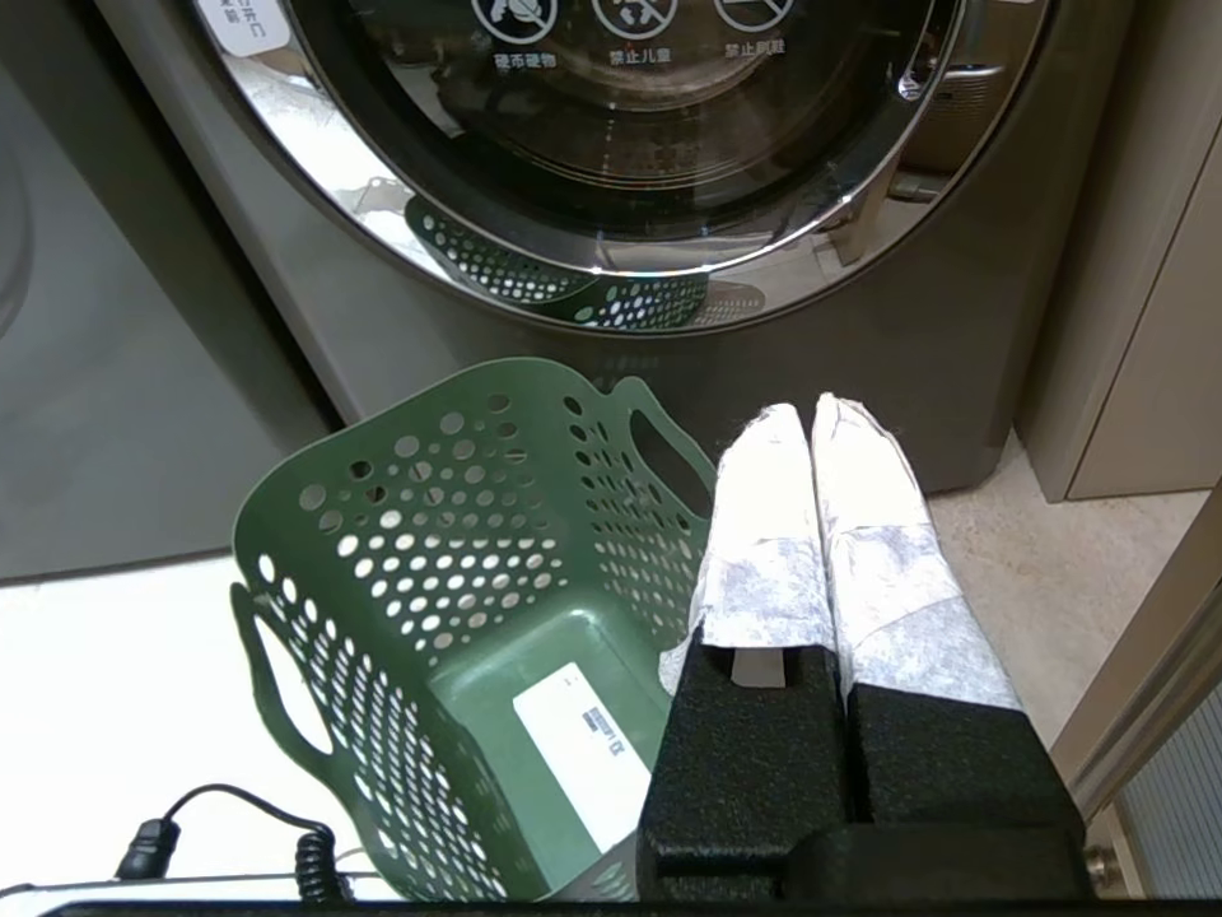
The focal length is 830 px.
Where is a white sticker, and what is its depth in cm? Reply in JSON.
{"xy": [587, 753], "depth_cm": 73.2}
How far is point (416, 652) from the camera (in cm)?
74.5
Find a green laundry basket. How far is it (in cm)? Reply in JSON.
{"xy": [467, 545], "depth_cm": 72.1}
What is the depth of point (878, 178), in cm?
57.1
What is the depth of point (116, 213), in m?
0.60
